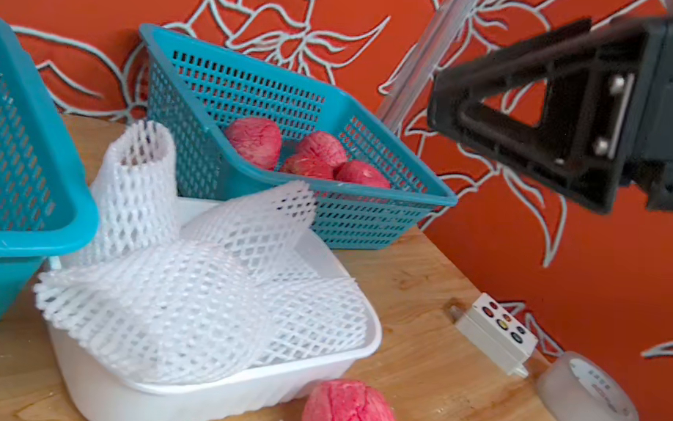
What's the distance from my viewpoint to point column 600, row 359? Roughly is fine. Reply in plain English.
In camera coordinates, point column 600, row 359 has a depth of 73cm.
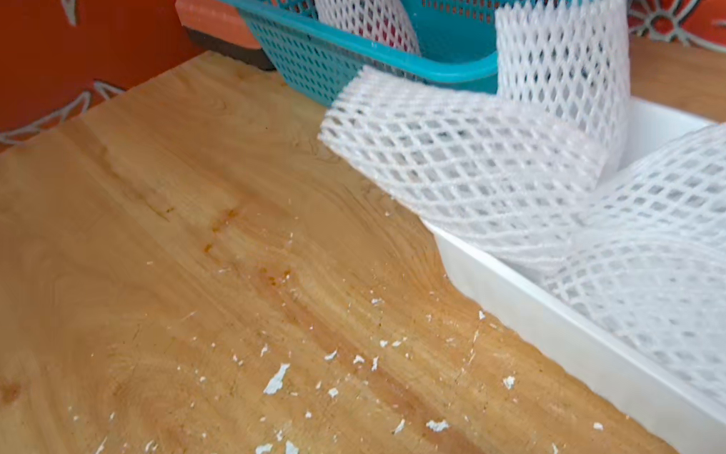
What's the distance from my viewpoint to point column 47, row 91? Roughly is fine. Reply in plain English.
In camera coordinates, point column 47, row 91 has a depth of 67cm.
